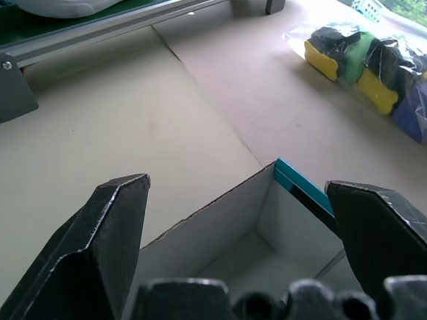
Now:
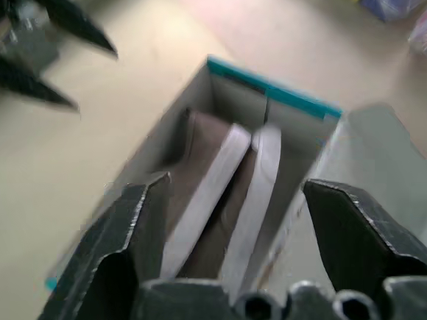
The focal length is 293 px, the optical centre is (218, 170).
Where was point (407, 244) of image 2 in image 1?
on the gripper
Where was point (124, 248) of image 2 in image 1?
on the gripper
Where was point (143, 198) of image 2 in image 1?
on the gripper
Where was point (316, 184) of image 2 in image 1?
on the gripper
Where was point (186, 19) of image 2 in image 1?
[204, 93]
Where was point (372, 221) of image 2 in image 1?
on the gripper
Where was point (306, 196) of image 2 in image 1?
on the gripper
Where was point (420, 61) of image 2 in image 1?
out of view
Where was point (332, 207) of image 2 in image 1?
on the gripper
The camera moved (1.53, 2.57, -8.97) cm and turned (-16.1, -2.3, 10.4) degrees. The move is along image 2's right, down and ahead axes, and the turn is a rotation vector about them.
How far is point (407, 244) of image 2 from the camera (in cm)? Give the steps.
In image 1: it moves with the camera, so can't triangulate
Depth ≈ 6.1 cm
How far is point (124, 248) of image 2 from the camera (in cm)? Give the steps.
In image 1: it moves with the camera, so can't triangulate
Depth ≈ 6.0 cm
